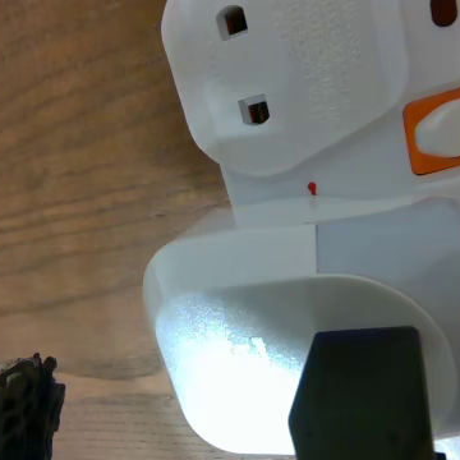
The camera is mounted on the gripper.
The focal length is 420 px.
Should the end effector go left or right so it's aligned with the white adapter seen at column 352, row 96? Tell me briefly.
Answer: Right.
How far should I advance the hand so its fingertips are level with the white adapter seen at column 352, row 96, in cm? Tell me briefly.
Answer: About 1.4 cm, forward only.
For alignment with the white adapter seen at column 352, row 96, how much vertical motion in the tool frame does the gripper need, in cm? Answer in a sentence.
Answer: Nudge it 6.1 cm up.
